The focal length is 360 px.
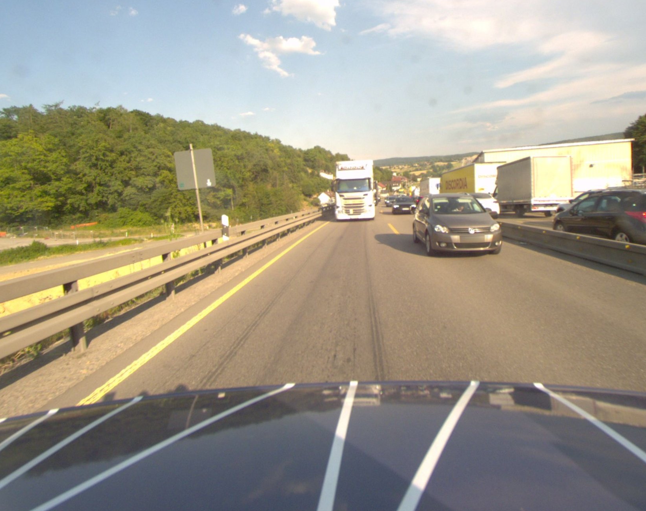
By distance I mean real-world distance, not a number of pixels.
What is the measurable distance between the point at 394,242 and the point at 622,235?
21.8 ft

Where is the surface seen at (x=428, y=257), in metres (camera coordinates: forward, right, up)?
(9.40, 2.84, -0.04)

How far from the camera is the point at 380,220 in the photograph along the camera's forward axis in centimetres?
2312

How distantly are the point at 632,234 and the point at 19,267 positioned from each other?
70.0 meters

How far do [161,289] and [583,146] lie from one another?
233 feet

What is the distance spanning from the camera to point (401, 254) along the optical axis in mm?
10028

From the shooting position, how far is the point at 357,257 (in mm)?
10025

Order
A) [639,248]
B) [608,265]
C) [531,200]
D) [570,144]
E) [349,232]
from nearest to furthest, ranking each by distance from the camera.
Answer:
1. [608,265]
2. [639,248]
3. [349,232]
4. [531,200]
5. [570,144]

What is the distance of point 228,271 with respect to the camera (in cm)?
917

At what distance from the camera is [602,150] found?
5507cm

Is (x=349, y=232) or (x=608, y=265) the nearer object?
(x=608, y=265)

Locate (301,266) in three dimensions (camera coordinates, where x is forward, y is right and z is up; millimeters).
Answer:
(9137, -474, -232)

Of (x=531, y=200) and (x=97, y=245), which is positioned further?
(x=97, y=245)

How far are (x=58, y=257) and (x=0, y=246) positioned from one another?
29.4m

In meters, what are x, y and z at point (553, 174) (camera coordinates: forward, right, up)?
(17.57, 12.28, 4.22)

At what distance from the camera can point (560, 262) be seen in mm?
7927

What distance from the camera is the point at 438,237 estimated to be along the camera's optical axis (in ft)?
29.1

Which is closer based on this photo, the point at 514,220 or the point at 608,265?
the point at 608,265

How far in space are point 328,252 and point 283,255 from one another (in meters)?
1.38

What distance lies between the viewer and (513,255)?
9.06m

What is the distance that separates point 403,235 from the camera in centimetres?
1463

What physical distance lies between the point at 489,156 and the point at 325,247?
56842 millimetres

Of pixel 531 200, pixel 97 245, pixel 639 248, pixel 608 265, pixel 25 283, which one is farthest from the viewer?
pixel 97 245
